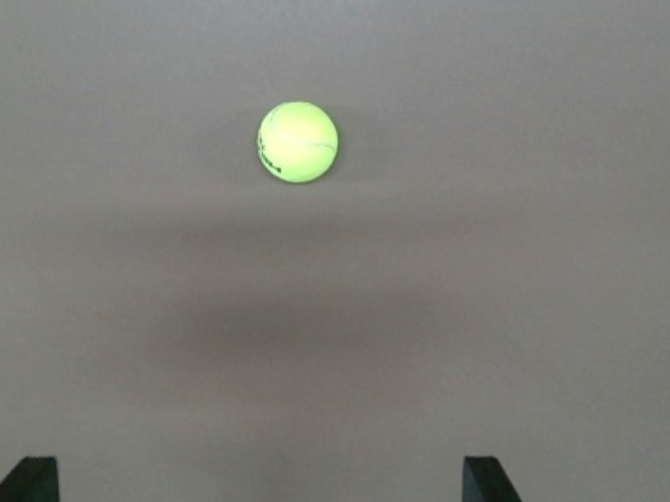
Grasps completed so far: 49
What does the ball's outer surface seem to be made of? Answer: Fuzzy felt
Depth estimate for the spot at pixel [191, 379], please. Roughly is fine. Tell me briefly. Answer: Looks like 64 cm.
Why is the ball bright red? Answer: The ball isn't red; it's yellow-green.
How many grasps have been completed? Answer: 49 grasps
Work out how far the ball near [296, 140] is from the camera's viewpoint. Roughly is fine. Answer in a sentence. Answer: The camera is 53 cm from the ball near [296, 140].
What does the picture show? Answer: A yellow-green tennis ball rests on a plain grey surface, with two dark gripper tips at the bottom corners.
